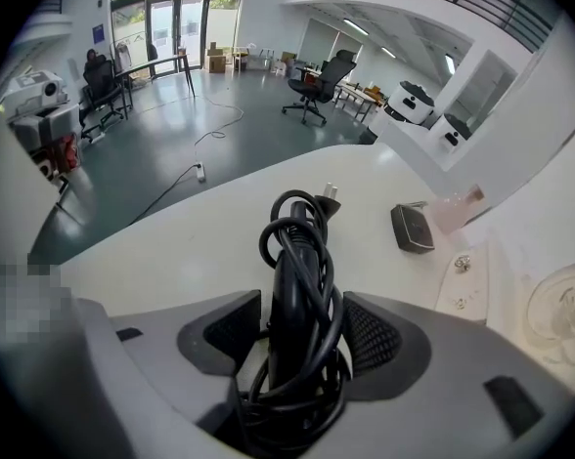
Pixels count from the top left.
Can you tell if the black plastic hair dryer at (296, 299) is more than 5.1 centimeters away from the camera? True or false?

True.

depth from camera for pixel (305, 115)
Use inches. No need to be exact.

~77 inches.

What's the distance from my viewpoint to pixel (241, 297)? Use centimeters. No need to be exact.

~10 centimeters.

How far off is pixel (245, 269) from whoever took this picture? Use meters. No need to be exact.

~0.14 meters.

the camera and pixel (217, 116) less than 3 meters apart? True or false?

True.

